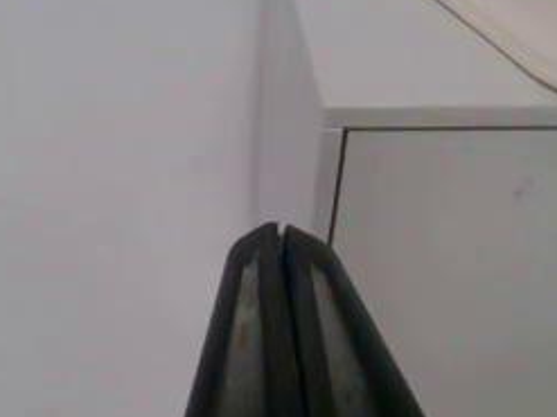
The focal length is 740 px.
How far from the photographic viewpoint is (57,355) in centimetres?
68.0

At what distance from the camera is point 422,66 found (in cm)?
29.9

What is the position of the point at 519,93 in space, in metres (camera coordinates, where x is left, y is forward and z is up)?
(-0.091, 0.292, 0.043)

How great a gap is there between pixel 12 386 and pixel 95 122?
311 mm

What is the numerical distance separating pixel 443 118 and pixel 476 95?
0.052ft

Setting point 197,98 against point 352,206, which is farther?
point 197,98

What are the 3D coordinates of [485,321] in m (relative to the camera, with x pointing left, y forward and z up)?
(-0.099, 0.359, -0.055)

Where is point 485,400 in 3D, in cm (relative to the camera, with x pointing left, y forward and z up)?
(-11.2, 39.8, -10.4)

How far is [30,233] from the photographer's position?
1.957 ft

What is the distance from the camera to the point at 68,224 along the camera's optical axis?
1.948 ft

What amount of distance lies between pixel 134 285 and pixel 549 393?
363mm

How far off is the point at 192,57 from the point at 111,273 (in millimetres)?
208

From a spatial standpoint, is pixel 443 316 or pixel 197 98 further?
pixel 197 98

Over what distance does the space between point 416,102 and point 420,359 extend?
14.5cm

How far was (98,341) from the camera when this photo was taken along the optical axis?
2.206 ft

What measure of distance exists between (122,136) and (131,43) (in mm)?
71

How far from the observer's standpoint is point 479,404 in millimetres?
400

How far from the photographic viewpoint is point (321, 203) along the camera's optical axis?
0.977 ft

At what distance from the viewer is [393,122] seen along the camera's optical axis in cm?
28.4

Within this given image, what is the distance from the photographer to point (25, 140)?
550 millimetres
